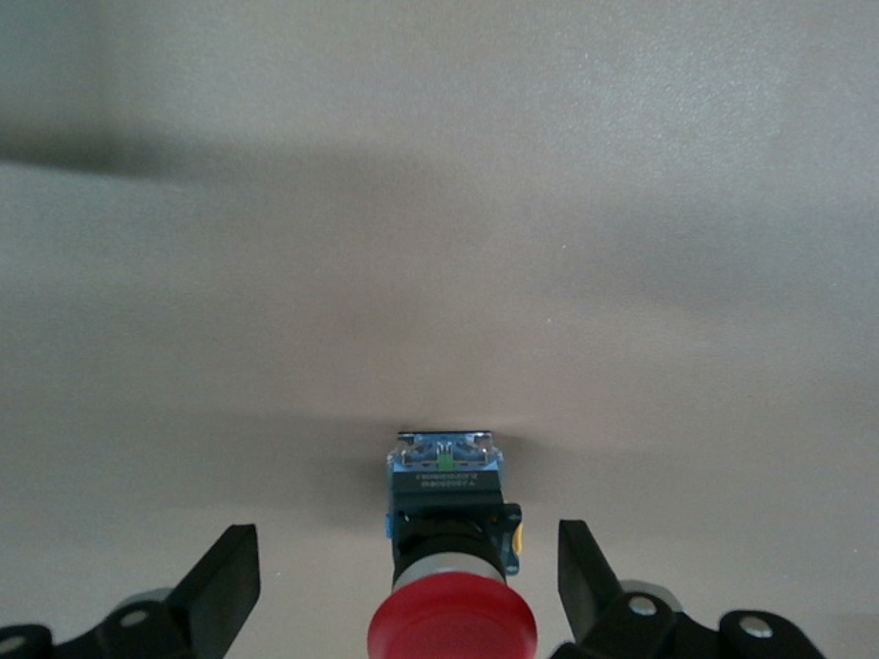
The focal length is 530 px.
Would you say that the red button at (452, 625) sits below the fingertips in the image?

Yes

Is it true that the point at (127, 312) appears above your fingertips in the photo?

Yes

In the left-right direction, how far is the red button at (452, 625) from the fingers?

Right 12 mm

